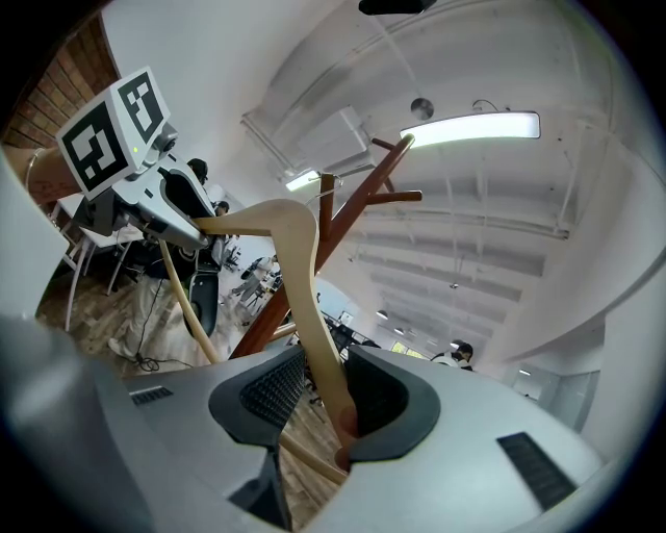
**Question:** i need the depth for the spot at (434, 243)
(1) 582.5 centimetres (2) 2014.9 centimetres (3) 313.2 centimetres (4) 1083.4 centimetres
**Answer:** (3)

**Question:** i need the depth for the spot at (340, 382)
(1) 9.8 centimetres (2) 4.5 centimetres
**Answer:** (1)

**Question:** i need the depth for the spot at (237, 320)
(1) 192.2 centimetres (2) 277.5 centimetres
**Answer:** (2)

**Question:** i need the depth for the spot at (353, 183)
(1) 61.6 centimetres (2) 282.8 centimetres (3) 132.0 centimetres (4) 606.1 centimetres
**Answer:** (2)

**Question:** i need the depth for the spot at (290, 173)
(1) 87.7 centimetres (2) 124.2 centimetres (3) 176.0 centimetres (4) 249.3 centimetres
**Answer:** (4)

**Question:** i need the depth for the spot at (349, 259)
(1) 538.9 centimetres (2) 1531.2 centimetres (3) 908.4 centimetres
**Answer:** (1)

